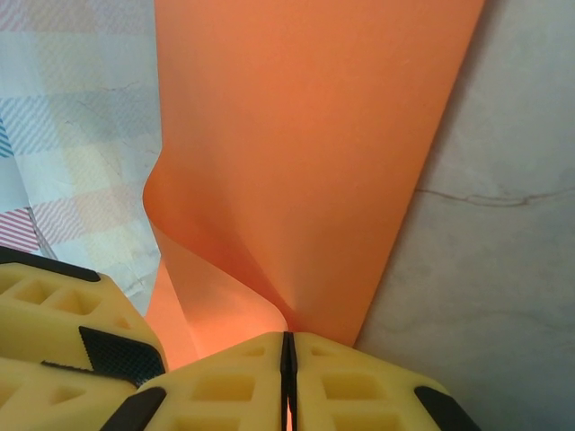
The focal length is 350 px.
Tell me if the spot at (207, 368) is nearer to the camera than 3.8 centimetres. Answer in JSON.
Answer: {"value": false}
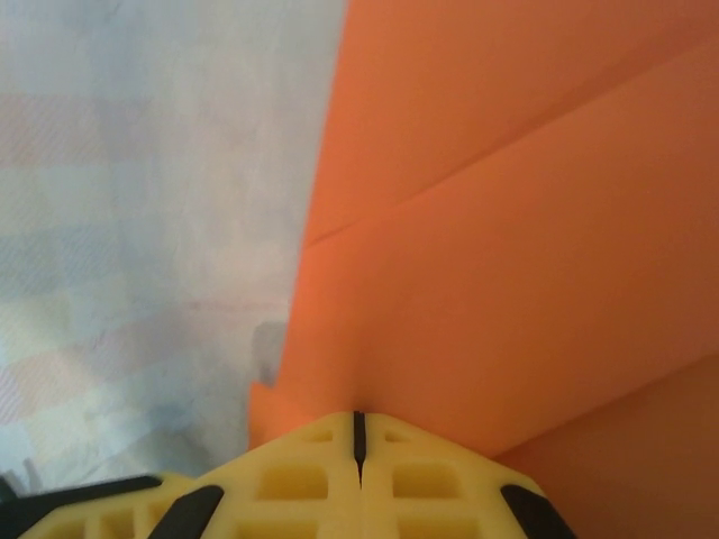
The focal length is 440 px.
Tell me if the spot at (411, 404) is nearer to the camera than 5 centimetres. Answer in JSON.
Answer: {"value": false}
